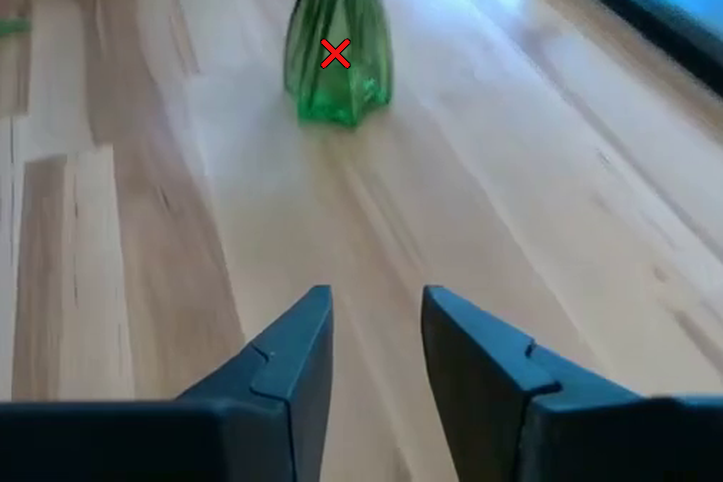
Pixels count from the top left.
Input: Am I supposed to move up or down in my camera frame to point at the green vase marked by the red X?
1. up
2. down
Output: 1.
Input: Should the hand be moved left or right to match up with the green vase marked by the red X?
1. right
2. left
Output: 2.
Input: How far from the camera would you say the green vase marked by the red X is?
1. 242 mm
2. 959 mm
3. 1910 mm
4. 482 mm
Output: 1.
